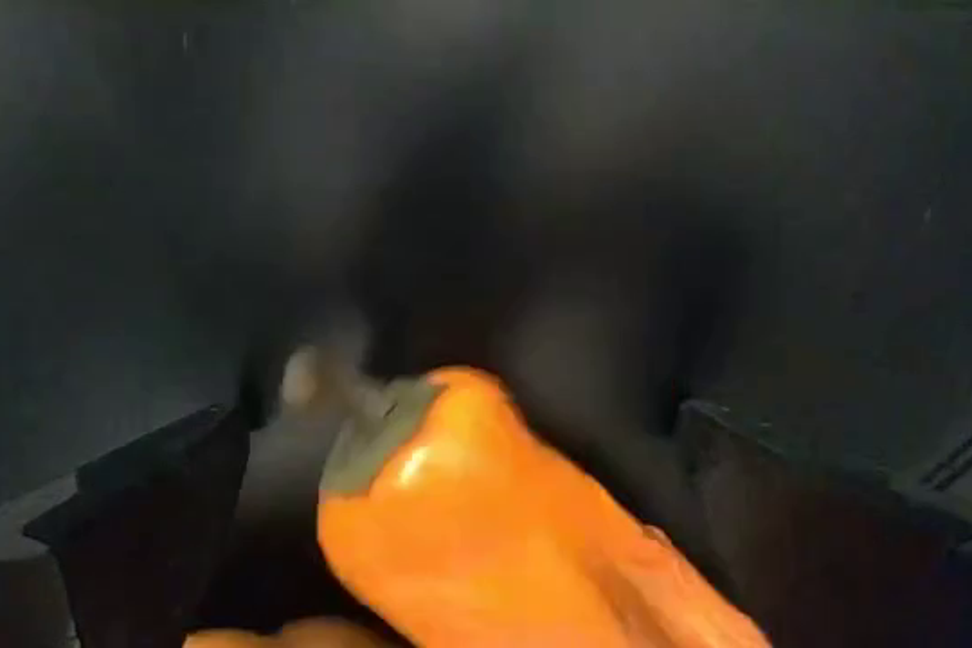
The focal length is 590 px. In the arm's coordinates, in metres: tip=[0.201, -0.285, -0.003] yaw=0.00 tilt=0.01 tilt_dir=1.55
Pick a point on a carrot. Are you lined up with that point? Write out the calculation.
Carrot: pixel (503, 522)
Spot straight below the gripper: (470, 431)
Offset right in the image ≈ 0.003 m
Offset up in the image ≈ -0.004 m
Image right, in the arm's axes = (cos(yaw), sin(yaw)) = (cos(0.00), sin(0.00)) = (1.000, 0.000)
Image up, in the arm's axes = (-sin(yaw), cos(yaw)) = (0.000, 1.000)
Move = offset right · image right + offset up · image up = 0.003 · (1.000, 0.000) + (-0.004) · (0.000, 1.000) = (0.003, -0.004) m
New position = tip + move = (0.201, -0.285) + (0.003, -0.004) = (0.204, -0.289) m
Distance to move = √(0.003² + (-0.004)²) = 0.005 m
Lined up (within 0.02 m)? 0.005 < 0.02, so yes
